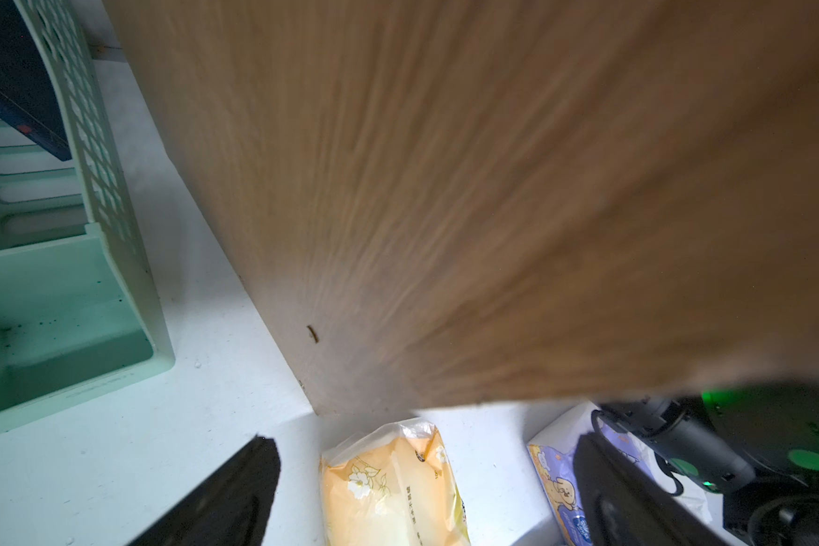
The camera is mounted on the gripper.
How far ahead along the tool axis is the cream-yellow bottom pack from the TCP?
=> Roughly 7 centimetres ahead of the tips.
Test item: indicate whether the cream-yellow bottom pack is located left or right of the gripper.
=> Confirmed: left.
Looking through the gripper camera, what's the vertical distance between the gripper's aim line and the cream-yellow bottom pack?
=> Target offset 15 centimetres down.
